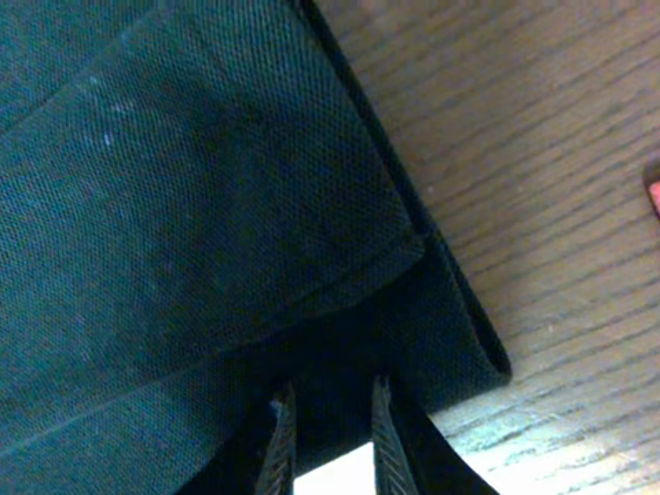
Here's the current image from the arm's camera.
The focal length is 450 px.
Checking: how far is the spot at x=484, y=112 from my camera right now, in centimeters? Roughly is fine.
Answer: 9 centimeters from the camera.
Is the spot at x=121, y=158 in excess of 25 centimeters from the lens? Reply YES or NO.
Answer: NO.
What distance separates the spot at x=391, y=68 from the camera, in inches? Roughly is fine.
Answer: Roughly 4 inches from the viewpoint.
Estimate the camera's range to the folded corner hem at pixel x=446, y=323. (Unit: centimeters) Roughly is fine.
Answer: It's about 9 centimeters away.
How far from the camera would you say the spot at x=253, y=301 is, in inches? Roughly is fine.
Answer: Its depth is about 4 inches.
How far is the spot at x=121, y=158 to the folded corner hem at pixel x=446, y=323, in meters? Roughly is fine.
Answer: Roughly 0.08 meters in a straight line.
